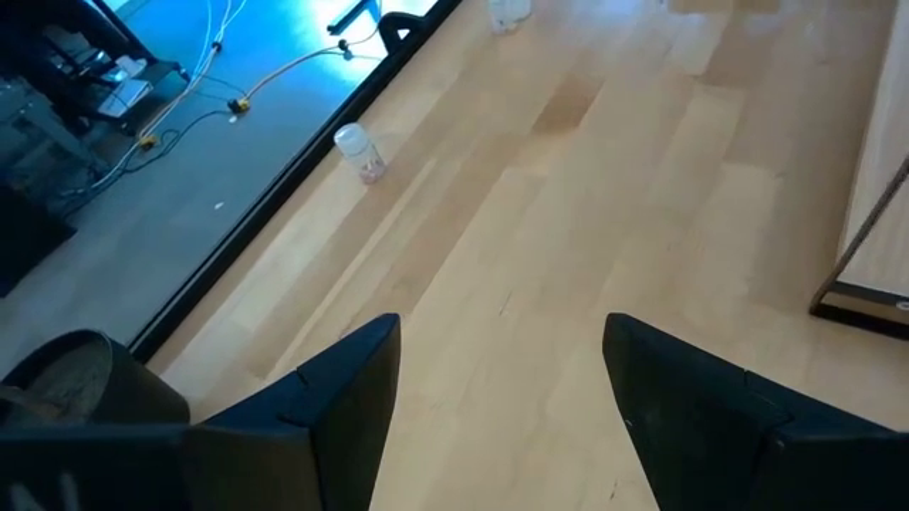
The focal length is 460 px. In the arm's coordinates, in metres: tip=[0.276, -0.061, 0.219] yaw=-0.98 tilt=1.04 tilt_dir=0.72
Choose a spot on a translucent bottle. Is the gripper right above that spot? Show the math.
Translucent bottle: at (355, 144)
Spot straight below the gripper: below the image
Gap right in the image: about -0.162 m
Gap up in the image: about 0.349 m
Image right, in the arm's axes = (cos(yaw), sin(yaw)) = (cos(-0.98), sin(-0.98)) = (0.557, -0.830)
Image up, in the arm's axes = (-sin(yaw), cos(yaw)) = (0.830, 0.557)
Move = gap right * image right + gap up * image up = -0.162 * (0.557, -0.830) + 0.349 * (0.830, 0.557) = (0.199, 0.329) m
Target = tip + move = (0.276, -0.061) + (0.199, 0.329) = (0.475, 0.268) m
Length of the move = sqrt(0.199^2 + 0.329^2) = 0.385 m
Lined up (within 0.02 m)? 0.385 >= 0.02, so no
